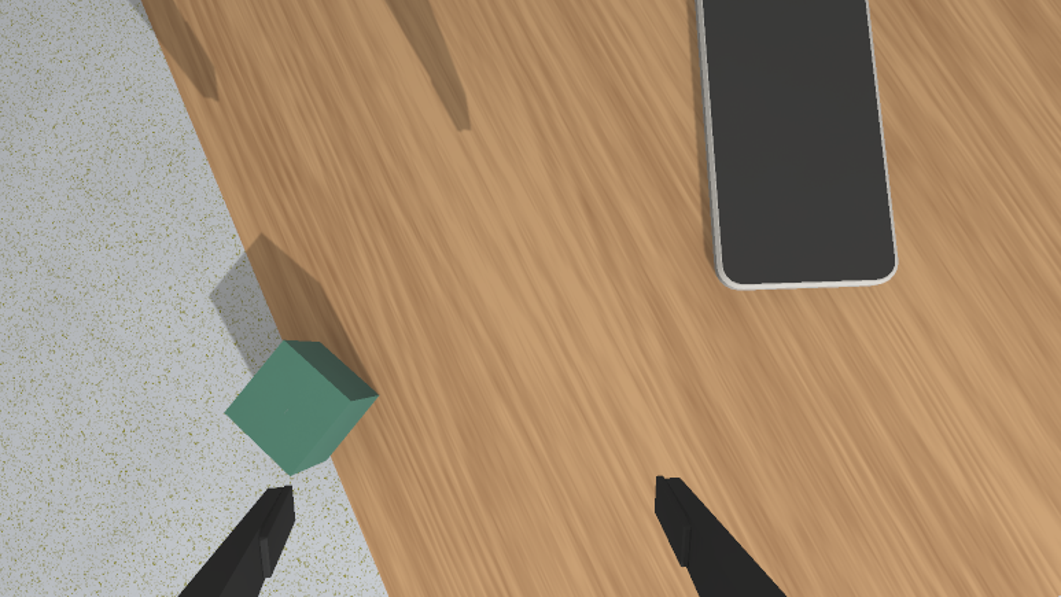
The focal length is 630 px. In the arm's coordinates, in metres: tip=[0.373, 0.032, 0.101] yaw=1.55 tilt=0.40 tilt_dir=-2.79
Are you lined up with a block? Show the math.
Block: at (301, 405)
Where the gripper would land: (512, 441)
Gap right in the image: about -0.084 m
Gap up in the image: about 0.019 m
Image right, in the arm's axes = (cos(yaw), sin(yaw)) = (cos(1.55), sin(1.55)) = (0.021, 1.000)
Image up, in the arm's axes = (-sin(yaw), cos(yaw)) = (-1.000, 0.021)
Move = gap right * image right + gap up * image up = -0.084 * (0.021, 1.000) + 0.019 * (-1.000, 0.021) = (-0.021, -0.084) m
Target = tip + move = (0.373, 0.032) + (-0.021, -0.084) = (0.352, -0.052) m
Distance to move = sqrt((-0.021)^2 + (-0.084)^2) = 0.087 m
Lined up (within 0.02 m)? 0.087 >= 0.02, so no
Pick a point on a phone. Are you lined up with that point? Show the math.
Phone: at (794, 125)
Where the gripper would land: (512, 441)
Gap right in the image: about 0.130 m
Gap up in the image: about 0.138 m
Image right, in the arm's axes = (cos(yaw), sin(yaw)) = (cos(1.55), sin(1.55)) = (0.021, 1.000)
Image up, in the arm's axes = (-sin(yaw), cos(yaw)) = (-1.000, 0.021)
Move = gap right * image right + gap up * image up = 0.130 * (0.021, 1.000) + 0.138 * (-1.000, 0.021) = (-0.135, 0.133) m
Target = tip + move = (0.373, 0.032) + (-0.135, 0.133) = (0.238, 0.165) m
Distance to move = sqrt((-0.135)^2 + 0.133^2) = 0.190 m
Lined up (within 0.02 m)? 0.190 >= 0.02, so no
